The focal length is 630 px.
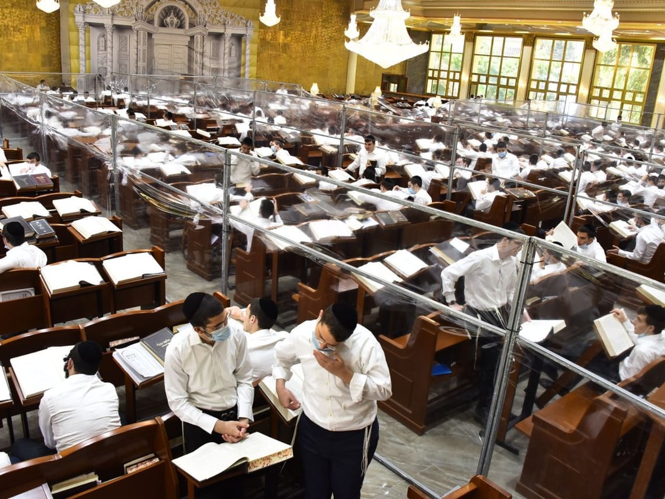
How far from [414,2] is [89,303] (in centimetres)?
1979

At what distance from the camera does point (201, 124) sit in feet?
48.0

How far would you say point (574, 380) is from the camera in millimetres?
3153

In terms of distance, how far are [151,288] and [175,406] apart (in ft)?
8.46

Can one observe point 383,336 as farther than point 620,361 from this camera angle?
Yes

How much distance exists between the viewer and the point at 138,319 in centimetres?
424

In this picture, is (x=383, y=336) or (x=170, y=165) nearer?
(x=383, y=336)

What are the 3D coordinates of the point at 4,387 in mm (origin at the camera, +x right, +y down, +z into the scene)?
(-1842, 774, 3522)

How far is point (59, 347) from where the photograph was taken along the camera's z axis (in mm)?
3886

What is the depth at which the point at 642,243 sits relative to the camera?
7.51 m

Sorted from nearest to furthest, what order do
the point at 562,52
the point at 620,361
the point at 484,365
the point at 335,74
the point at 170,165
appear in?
the point at 620,361, the point at 484,365, the point at 170,165, the point at 562,52, the point at 335,74

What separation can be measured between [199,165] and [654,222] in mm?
5371

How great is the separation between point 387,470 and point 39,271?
10.2ft

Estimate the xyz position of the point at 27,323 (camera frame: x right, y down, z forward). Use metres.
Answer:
(-2.34, 0.56, 4.81)

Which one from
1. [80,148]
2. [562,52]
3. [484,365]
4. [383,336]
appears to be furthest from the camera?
[562,52]

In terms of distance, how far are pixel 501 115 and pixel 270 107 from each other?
255 inches

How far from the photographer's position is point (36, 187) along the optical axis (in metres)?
7.63

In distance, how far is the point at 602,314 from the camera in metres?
3.16

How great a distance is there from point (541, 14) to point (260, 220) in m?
16.7

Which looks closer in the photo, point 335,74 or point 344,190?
point 344,190

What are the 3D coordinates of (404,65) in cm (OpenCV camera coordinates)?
(327, -840, 2853)

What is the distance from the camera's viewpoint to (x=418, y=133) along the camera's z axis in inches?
449

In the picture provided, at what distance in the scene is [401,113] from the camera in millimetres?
18614
